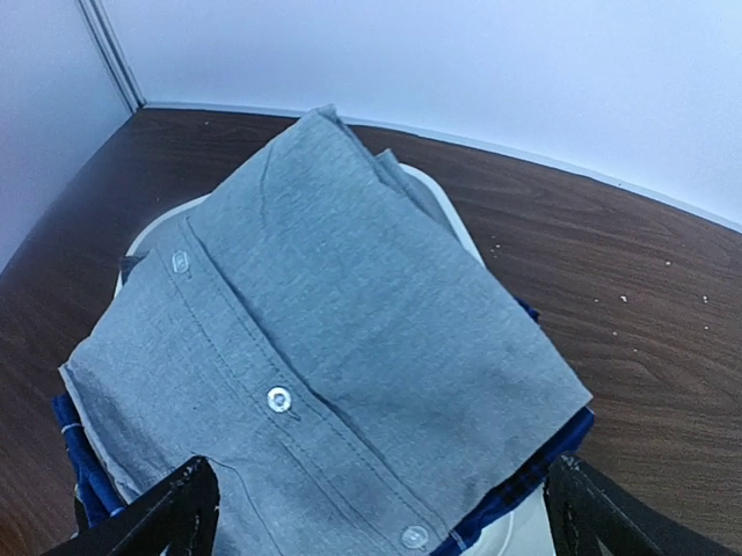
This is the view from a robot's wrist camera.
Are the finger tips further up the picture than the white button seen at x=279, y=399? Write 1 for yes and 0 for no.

0.

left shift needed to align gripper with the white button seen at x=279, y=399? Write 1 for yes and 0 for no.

1

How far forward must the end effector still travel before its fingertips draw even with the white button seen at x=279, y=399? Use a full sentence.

In the pointing direction, the distance still to close between the jaws and the white button seen at x=279, y=399 is 7 centimetres.

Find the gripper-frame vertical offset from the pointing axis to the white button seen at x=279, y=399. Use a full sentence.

The TCP, moving up or down in the gripper's frame to center on the white button seen at x=279, y=399, needs to go 3 centimetres down.

